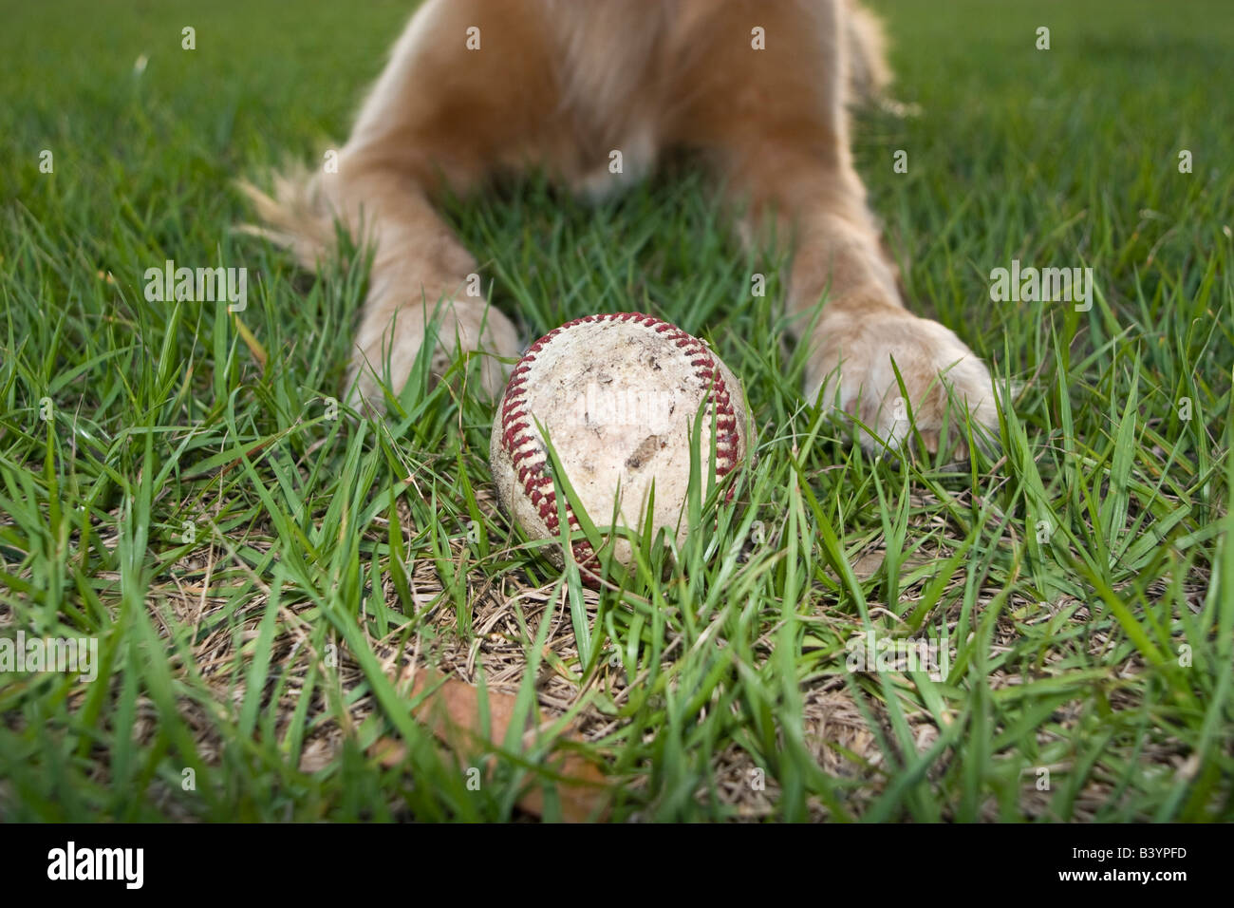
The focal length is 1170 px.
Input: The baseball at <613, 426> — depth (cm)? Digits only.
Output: 32.0
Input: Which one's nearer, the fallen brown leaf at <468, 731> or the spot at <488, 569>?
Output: fallen brown leaf at <468, 731>
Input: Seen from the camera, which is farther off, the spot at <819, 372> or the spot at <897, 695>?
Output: spot at <819, 372>
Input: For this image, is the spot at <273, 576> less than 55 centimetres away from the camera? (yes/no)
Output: yes
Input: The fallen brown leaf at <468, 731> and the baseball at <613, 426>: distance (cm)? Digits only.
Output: 9.5
